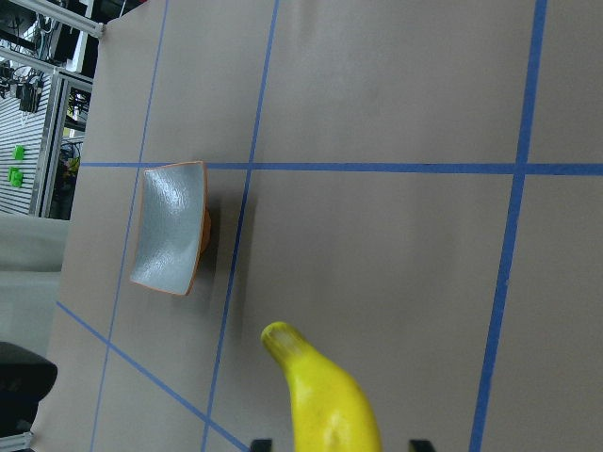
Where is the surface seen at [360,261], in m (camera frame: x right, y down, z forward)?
(0.068, 0.043, 0.507)

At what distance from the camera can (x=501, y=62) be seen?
416 mm

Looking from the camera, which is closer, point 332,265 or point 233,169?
point 332,265

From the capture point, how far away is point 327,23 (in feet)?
1.950

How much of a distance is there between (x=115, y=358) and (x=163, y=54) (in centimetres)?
66.9

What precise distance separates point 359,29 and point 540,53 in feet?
0.763

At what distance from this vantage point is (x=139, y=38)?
1054mm

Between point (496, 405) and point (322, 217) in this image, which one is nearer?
point (496, 405)

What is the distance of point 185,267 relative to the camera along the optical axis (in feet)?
2.182

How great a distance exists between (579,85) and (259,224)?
1.395ft

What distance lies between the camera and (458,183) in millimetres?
433

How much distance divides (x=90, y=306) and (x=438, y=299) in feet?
3.028

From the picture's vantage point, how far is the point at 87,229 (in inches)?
45.29

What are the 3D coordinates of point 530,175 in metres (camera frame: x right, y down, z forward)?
(0.203, -0.043, 0.386)

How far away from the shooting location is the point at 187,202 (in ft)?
2.265

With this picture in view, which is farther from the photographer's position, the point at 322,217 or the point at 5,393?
the point at 322,217

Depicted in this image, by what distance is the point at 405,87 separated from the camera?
0.491m

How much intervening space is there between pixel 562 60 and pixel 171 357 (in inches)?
28.31

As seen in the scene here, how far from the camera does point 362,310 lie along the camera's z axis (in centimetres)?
49.7

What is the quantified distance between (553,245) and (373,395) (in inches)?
9.46

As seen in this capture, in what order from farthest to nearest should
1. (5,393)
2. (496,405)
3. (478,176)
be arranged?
(478,176) > (496,405) > (5,393)

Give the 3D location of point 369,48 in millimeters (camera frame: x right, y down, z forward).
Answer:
(84, -217, 536)

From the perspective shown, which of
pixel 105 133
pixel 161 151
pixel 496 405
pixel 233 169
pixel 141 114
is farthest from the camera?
pixel 105 133
